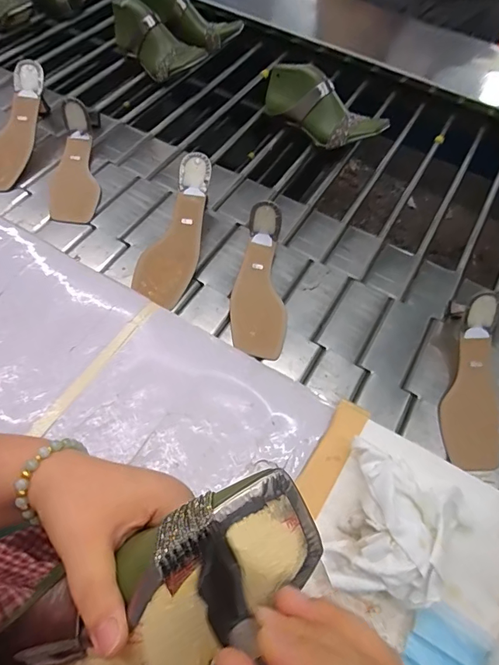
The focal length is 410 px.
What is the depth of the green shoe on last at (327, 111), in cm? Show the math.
Edge pixels: (271, 66), (378, 134)
Actual size: about 22.5 cm
Apparent size = sqrt((378 - 271)^2 + (134 - 66)^2) = 127 px
Distance = focal length * actual size / apparent size = 410 * 22.5 / 127 = 72.6 cm
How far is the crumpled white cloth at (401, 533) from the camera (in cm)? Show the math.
Edge pixels: (386, 453), (347, 592)
Actual size: about 12.8 cm
Apparent size = sqrt((386 - 347)^2 + (592 - 453)^2) = 144 px
Distance = focal length * actual size / apparent size = 410 * 12.8 / 144 = 36.4 cm
